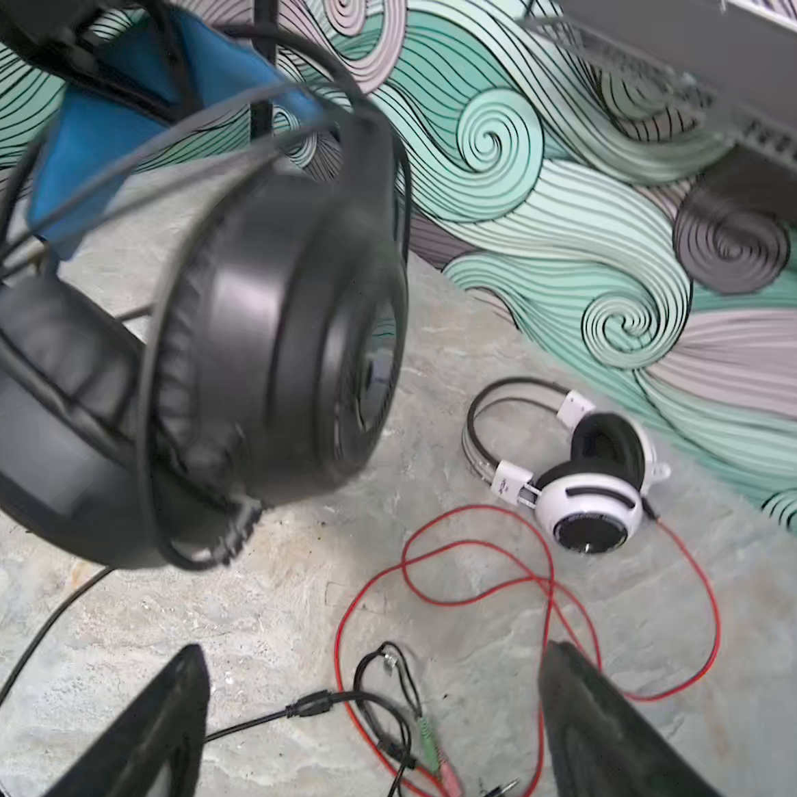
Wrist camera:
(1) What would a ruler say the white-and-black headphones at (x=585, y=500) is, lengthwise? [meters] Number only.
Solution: 0.216
